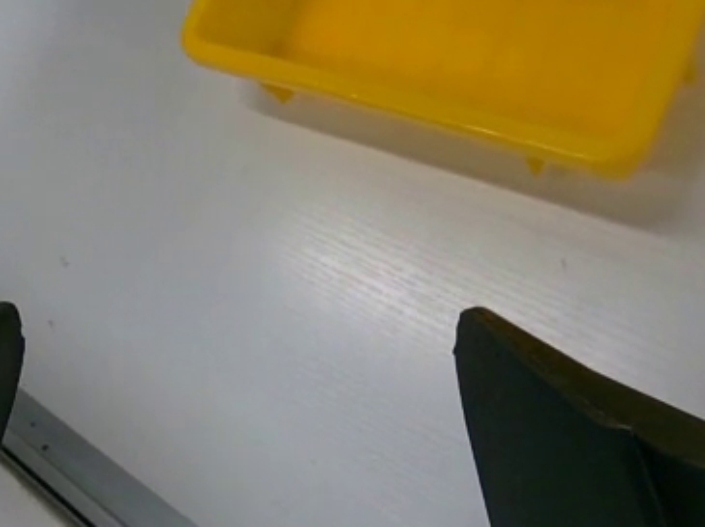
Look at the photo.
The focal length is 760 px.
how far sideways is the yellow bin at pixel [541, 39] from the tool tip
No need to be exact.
14 centimeters right.
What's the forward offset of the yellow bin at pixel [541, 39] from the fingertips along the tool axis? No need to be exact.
23 centimeters.
